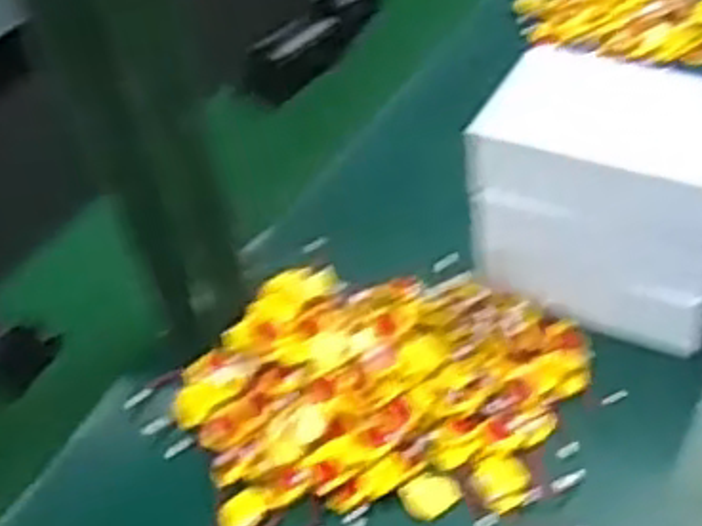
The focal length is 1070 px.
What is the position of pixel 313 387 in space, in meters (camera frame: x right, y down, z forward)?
(-0.017, 0.065, 0.570)

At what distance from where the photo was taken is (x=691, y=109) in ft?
1.842

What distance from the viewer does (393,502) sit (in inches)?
21.04

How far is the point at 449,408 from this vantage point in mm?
564

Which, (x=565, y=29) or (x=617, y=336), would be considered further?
(x=565, y=29)

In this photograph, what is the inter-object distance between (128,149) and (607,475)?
27.8cm

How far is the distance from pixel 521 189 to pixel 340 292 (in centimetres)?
12.2

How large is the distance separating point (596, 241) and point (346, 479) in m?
0.184

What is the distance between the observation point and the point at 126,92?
0.519 metres

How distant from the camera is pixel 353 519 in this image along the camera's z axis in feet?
1.727

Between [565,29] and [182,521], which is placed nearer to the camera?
[182,521]

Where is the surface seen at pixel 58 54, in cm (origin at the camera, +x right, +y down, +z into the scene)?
(-12.4, -9.1, 52.4)

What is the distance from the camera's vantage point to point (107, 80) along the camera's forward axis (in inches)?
20.28

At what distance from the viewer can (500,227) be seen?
60.1 centimetres

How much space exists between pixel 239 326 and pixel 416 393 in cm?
10.9

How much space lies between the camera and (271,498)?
1.789 ft

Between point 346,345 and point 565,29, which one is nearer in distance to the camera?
point 346,345

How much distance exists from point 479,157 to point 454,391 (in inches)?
4.97

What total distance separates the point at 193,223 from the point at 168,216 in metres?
0.018

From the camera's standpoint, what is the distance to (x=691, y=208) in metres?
0.530

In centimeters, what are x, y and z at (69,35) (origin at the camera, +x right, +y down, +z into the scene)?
(-11.6, -9.7, 51.1)
